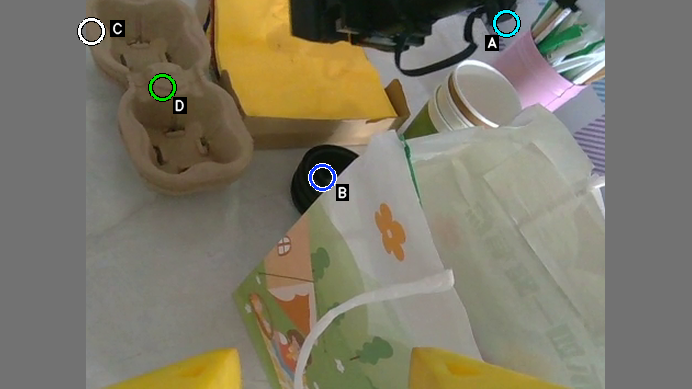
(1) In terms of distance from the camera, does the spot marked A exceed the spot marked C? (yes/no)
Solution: Yes.
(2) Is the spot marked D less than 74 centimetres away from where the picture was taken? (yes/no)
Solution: Yes.
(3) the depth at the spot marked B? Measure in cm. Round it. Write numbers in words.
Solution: Forty-five centimetres.
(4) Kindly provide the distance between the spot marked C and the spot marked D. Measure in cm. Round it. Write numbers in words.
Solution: Eight centimetres.
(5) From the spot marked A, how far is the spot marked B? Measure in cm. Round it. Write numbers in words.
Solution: Sixty-one centimetres.
